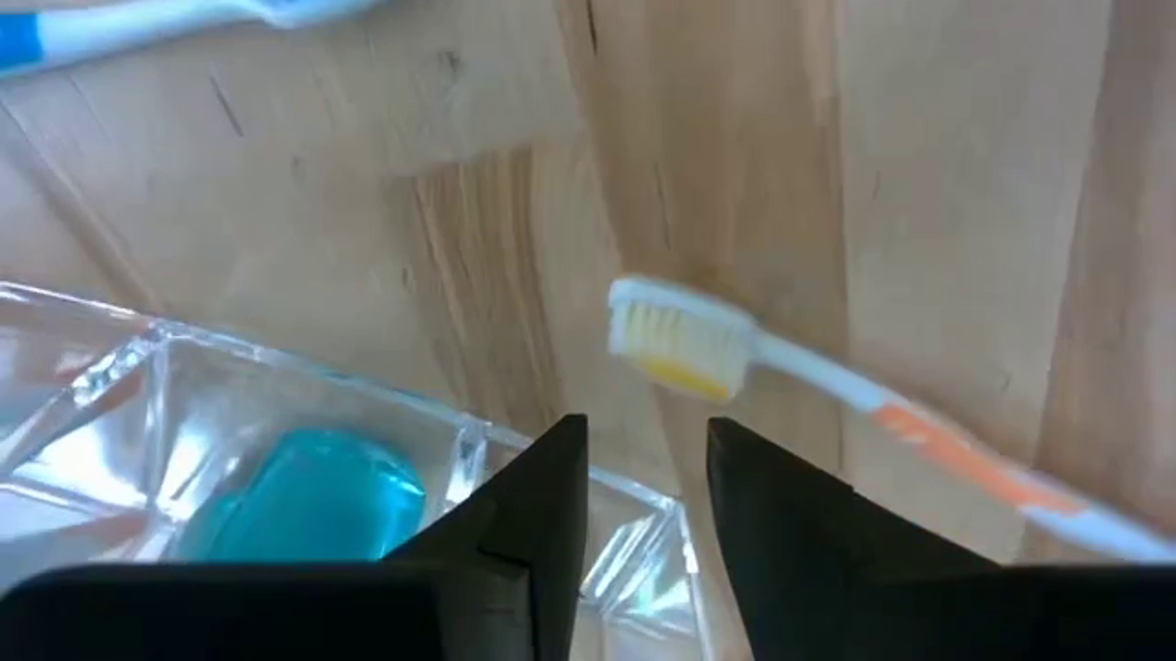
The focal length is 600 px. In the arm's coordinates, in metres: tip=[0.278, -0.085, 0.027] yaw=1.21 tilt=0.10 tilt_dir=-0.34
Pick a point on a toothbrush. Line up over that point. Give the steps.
Toothbrush: pixel (691, 340)
Going straight down, the gripper lands at: (639, 377)
Error right in the image ≈ 0.011 m
Error up in the image ≈ 0.010 m
Image right, in the arm's axes = (cos(yaw), sin(yaw)) = (cos(1.21), sin(1.21)) = (0.353, 0.936)
Image up, in the arm's axes = (-sin(yaw), cos(yaw)) = (-0.936, 0.353)
Move = error right × image right + error up × image up = 0.011 × (0.353, 0.936) + 0.010 × (-0.936, 0.353) = (-0.005, 0.014) m
Goal = tip + move = (0.278, -0.085) + (-0.005, 0.014) = (0.273, -0.071) m
Length of the move = √((-0.005)² + 0.014²) = 0.015 m
Lined up already (within 0.02 m)? 0.015 < 0.02, so yes
